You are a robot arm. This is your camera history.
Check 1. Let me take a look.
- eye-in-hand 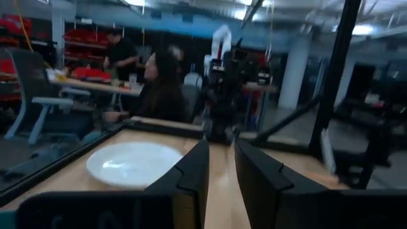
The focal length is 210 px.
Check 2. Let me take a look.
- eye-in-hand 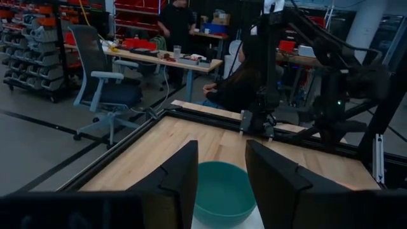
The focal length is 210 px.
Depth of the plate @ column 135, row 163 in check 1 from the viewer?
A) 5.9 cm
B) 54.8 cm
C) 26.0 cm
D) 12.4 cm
B
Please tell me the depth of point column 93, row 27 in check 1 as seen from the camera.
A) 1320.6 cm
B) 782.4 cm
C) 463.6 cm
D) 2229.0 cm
C
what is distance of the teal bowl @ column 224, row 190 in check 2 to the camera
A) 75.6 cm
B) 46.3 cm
B
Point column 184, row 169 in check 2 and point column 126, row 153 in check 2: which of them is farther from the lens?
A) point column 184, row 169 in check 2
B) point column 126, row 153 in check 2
B
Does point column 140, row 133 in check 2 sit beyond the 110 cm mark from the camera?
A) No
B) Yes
A
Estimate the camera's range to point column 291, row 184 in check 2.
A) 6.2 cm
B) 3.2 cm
A
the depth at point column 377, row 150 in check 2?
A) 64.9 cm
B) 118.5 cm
A
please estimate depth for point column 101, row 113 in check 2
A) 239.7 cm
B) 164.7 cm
A
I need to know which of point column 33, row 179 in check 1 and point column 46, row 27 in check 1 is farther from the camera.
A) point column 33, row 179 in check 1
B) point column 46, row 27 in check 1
B
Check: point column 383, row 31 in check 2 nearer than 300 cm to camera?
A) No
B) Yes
A
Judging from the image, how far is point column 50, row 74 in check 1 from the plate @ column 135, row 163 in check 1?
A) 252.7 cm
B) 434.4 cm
A
